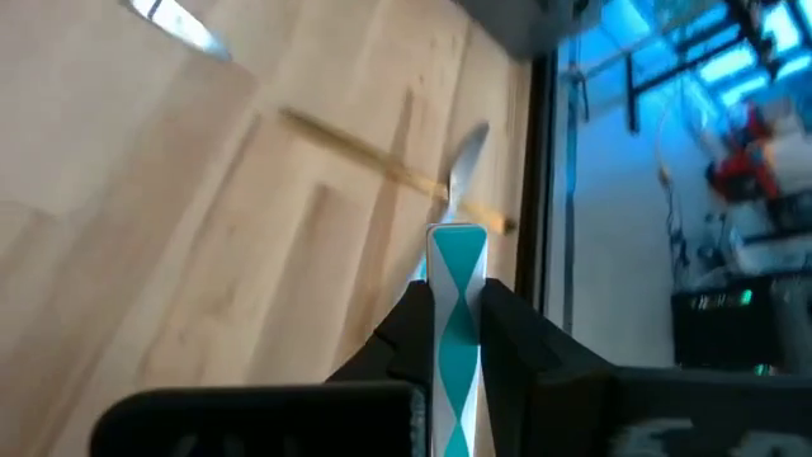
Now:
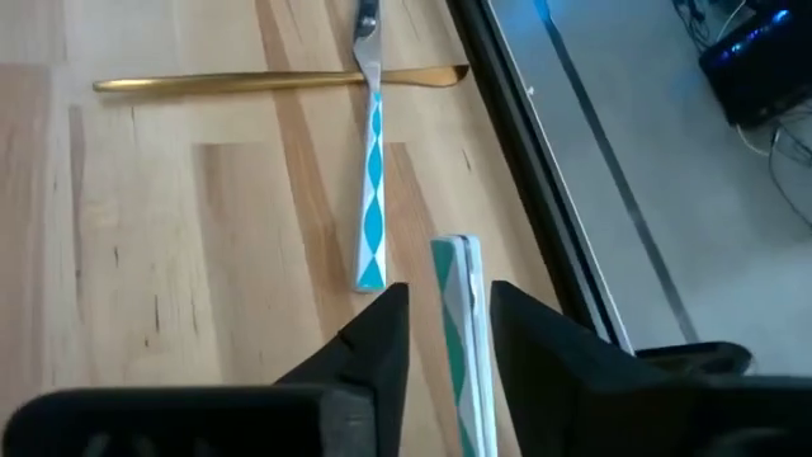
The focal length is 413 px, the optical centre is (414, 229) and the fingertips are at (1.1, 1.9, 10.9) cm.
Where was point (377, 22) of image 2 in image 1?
[476, 158]
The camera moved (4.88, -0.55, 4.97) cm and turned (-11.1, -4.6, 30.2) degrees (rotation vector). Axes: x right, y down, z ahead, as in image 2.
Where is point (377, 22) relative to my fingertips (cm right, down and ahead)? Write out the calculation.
Match in image 1: (476, 158)
Lens distortion: small
Corrected for the turn = (476, 158) rotated by (11.1, 4.6, -30.2) degrees = (444, 41)
Parallax in x = 444 - 377 = 67 px
Pixels from centre = 444 - 414 = 30 px
Depth = (focal length · move right - pixels from centre · move ahead) / parallax = (413 · 4.88 - 30 · 4.97) / 67 = (2015.44 - 149.1) / 67 = 1866.34 / 67 = 27.9 cm
Right of the camera = (x - centre x) · depth / focal length = (377 - 414) · 27.9 / 413 = -2.5 cm
Down from the camera = (y - centre y) · depth / focal length = (22 - 229) · 27.9 / 413 = -14.0 cm
Offset = (right, down, depth) - fingertips = (-2.5, -14.0, 27.9) - (1.1, 1.9, 10.9) = (-3.6, -15.9, 17.0) cm
Would the fingertips close on that exact spot? no
